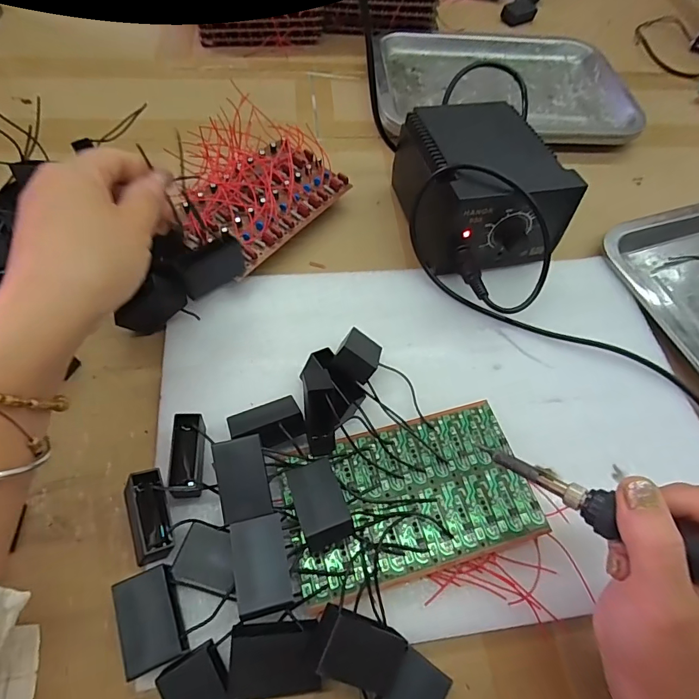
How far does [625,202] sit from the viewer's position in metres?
0.51

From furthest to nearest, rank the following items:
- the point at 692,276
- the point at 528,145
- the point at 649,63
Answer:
the point at 649,63 → the point at 692,276 → the point at 528,145

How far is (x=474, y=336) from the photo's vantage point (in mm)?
366

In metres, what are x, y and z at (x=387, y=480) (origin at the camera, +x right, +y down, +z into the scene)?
(0.026, 0.088, 0.290)

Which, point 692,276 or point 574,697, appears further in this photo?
point 692,276

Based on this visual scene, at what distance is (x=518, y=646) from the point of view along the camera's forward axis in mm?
261

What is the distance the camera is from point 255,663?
0.23m

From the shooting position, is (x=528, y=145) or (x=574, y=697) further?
(x=528, y=145)

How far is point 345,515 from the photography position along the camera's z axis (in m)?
0.25

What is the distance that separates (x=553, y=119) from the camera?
530mm

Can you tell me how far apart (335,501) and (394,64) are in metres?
0.57

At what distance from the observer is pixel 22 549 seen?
27.3 centimetres

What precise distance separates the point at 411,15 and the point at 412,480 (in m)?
0.64

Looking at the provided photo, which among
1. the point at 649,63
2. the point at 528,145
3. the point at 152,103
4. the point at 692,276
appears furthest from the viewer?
the point at 649,63

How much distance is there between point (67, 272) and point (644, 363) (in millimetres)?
408

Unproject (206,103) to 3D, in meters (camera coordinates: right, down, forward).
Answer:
(-0.172, -0.295, 0.520)

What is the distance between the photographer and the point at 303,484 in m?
0.26

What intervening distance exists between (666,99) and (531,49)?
0.20 meters

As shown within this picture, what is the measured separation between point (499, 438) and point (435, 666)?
144 mm

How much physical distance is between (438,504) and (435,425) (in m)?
0.05

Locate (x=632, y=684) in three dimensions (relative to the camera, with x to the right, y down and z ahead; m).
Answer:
(0.133, 0.157, 0.204)

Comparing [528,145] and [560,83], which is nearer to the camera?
[528,145]

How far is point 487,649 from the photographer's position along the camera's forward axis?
262mm
